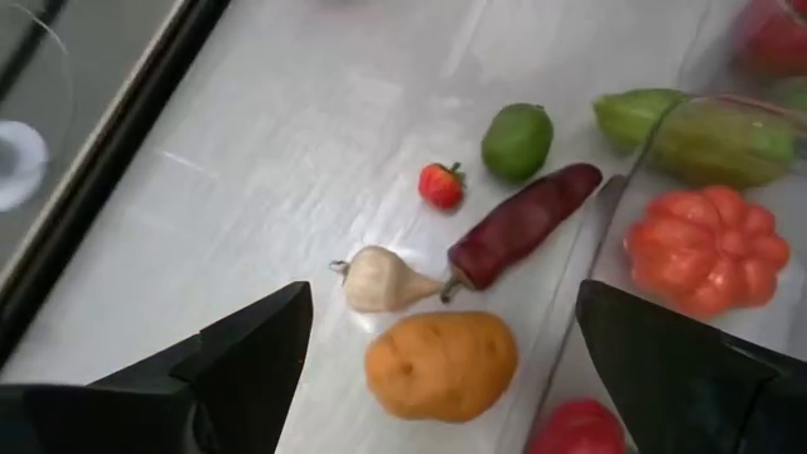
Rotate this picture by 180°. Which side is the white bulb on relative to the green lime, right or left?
Right
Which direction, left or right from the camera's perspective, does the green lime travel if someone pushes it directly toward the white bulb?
Left
